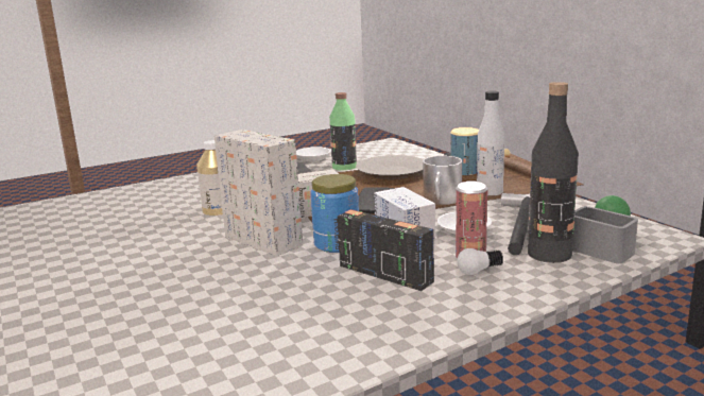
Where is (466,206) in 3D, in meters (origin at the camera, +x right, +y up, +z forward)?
(0.190, -0.014, 1.014)

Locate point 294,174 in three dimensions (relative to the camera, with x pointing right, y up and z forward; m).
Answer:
(-0.103, 0.042, 1.115)

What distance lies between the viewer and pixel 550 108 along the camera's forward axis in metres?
0.98

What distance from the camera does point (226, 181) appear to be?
116.9 cm

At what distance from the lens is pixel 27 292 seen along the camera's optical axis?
40.90 inches

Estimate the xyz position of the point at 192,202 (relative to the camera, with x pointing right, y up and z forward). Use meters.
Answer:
(-0.364, -0.009, 1.438)

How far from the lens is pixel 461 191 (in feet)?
3.32

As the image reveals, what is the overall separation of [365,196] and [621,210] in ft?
1.77

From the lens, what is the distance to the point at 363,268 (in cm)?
103.3

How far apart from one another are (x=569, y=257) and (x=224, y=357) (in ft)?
1.95

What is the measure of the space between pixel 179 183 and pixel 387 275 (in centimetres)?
78.1

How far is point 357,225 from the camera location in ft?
3.33

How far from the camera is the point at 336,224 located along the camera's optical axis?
3.616 ft

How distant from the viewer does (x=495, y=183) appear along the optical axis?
4.496 feet

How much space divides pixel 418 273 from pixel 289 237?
0.932 feet

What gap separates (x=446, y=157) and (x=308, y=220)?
0.35m

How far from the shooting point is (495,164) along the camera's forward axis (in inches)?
53.38
